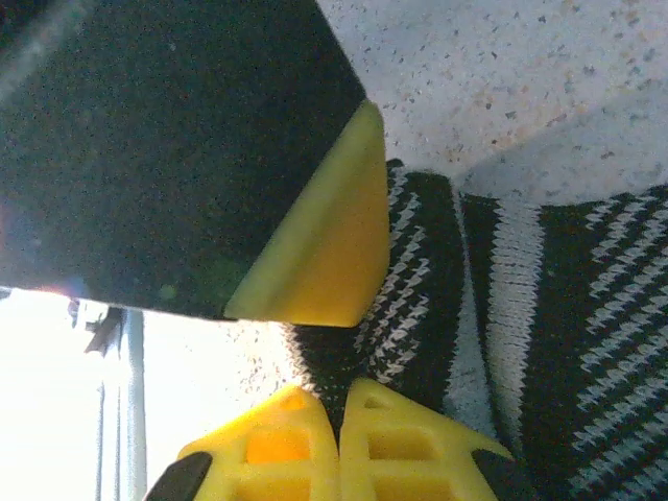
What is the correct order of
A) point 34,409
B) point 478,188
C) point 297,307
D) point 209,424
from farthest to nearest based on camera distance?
point 34,409 > point 209,424 > point 478,188 > point 297,307

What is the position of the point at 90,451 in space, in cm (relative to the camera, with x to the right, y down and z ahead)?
(-17.4, 14.0, 28.7)

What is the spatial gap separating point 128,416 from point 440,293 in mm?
241

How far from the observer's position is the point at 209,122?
4.7cm

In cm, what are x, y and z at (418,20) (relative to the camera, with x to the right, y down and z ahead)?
(3.2, -9.0, 15.6)

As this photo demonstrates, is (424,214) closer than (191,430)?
Yes

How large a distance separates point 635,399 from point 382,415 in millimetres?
47

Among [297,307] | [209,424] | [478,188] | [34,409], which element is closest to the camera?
[297,307]

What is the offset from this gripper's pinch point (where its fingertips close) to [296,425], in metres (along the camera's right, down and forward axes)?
(-0.008, -0.005, -0.021)

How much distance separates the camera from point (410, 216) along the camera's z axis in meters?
0.097

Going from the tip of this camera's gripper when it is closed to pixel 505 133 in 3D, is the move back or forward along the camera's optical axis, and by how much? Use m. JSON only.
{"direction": "forward", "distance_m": 0.024}

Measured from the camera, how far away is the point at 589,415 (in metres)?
0.079

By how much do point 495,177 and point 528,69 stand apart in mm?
33

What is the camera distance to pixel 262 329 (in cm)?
17.6

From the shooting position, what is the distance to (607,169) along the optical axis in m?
0.095

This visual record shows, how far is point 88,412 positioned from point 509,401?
328mm

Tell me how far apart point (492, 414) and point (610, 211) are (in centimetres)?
5.1

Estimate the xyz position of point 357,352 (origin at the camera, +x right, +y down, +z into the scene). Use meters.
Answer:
(0.005, 0.022, 0.091)

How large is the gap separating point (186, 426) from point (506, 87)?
0.201 metres

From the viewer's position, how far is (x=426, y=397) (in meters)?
0.090

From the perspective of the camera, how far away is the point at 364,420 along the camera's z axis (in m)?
0.072

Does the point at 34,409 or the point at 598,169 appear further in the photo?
the point at 34,409

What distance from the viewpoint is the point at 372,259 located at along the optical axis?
0.244ft

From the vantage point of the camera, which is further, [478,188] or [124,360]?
[124,360]

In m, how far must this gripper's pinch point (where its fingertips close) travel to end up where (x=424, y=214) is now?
0.048

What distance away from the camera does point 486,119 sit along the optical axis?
12.3cm

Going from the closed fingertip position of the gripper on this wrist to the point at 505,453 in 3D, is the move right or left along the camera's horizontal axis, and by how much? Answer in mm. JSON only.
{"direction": "right", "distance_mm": 25}
